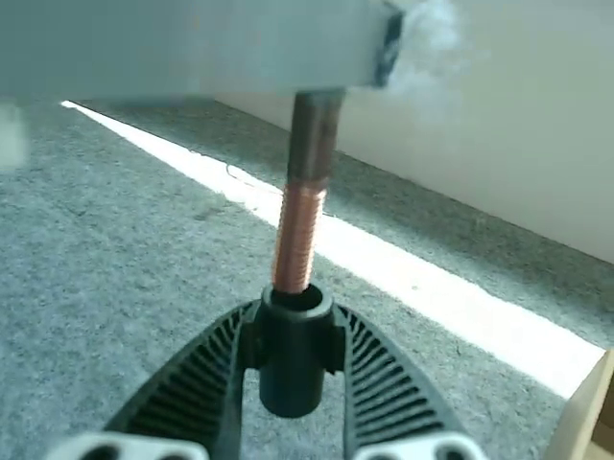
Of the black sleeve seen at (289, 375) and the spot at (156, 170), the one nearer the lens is the black sleeve seen at (289, 375).
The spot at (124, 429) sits 8 centimeters from the camera.
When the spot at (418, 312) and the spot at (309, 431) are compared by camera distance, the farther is the spot at (418, 312).
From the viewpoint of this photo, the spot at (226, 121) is 56 centimeters away.
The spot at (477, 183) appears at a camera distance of 46 centimeters.
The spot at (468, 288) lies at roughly 35 centimeters from the camera.
